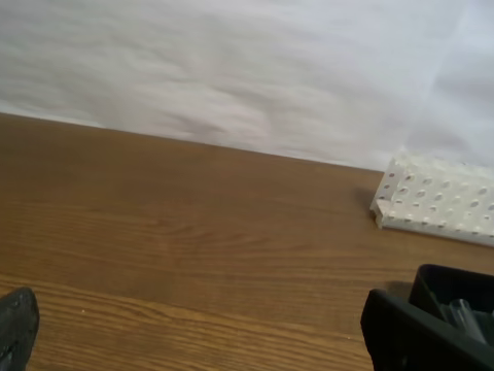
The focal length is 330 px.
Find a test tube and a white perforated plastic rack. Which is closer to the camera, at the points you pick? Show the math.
Test tube: at (466, 324), depth ≈ 31.1 cm
White perforated plastic rack: at (459, 201), depth ≈ 42.8 cm
Comparison: 31.1 < 42.8
Closer to the camera: test tube
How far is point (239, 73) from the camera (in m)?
0.568
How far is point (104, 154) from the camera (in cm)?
55.4
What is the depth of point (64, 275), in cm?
32.3
